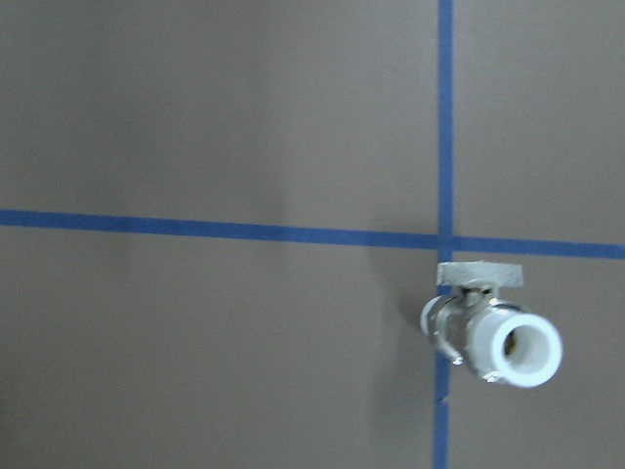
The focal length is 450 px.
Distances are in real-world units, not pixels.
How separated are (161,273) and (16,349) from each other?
0.101m

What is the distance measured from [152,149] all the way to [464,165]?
0.663ft

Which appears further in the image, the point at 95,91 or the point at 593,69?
the point at 593,69

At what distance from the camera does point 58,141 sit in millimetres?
284

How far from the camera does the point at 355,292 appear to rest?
0.965 feet

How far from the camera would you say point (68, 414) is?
0.928ft

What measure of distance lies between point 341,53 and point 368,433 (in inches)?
9.75

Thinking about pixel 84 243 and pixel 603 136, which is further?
pixel 603 136

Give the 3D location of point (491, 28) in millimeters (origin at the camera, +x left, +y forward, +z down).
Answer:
(-120, 302, -139)

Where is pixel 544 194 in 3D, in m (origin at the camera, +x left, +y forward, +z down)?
(-0.155, 0.303, -0.028)

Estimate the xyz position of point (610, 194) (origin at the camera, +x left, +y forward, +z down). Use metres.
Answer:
(-0.202, 0.306, -0.028)

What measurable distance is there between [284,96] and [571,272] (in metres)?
0.223

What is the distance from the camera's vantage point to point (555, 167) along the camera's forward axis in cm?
30.4

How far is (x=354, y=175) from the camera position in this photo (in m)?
0.295

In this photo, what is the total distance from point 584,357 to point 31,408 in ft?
1.178

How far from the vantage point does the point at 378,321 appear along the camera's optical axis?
295 millimetres

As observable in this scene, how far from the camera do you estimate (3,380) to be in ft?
0.921

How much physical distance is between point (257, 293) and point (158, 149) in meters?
0.111

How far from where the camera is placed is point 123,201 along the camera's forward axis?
0.286 m

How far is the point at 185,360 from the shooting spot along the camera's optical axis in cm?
28.8
